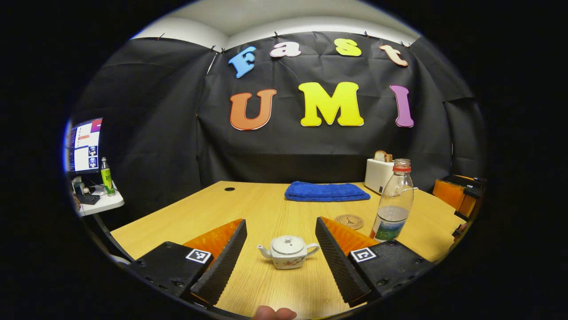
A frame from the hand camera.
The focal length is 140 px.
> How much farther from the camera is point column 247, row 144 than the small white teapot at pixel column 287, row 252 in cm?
57.9 cm
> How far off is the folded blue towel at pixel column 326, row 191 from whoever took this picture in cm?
51.5 cm
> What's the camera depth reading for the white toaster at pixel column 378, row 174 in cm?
49.9 cm
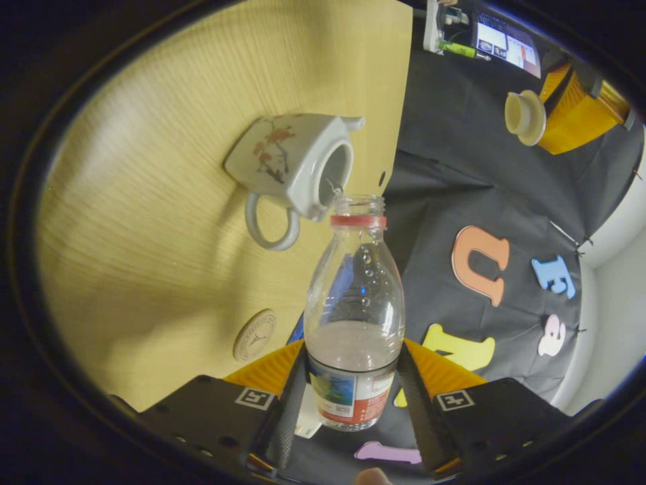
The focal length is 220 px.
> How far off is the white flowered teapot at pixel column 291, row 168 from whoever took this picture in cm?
8.1 cm
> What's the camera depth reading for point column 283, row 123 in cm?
8.7 cm
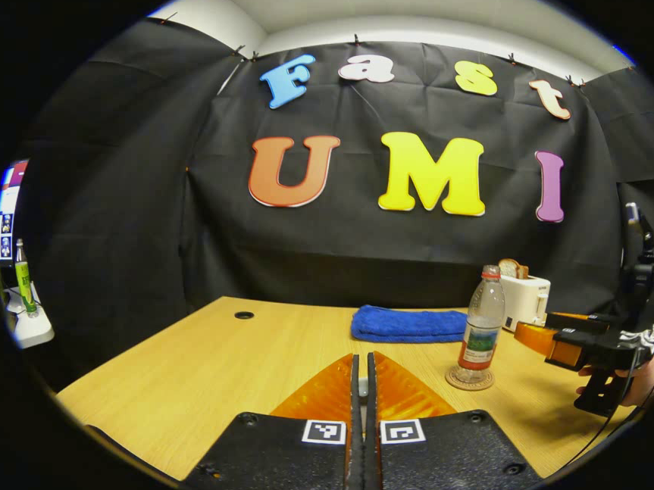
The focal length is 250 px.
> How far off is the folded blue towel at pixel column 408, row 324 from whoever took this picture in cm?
48.7 cm
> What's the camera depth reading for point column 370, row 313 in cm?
55.7 cm
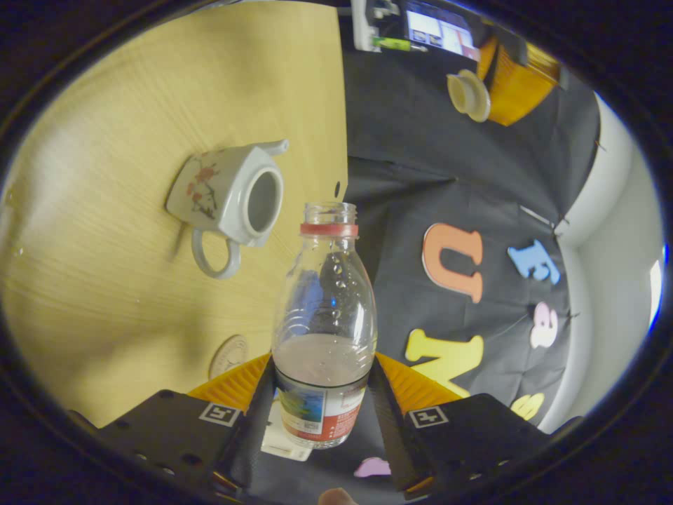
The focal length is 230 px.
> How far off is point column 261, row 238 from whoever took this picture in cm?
11.8 cm
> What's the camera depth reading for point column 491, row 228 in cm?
86.3 cm
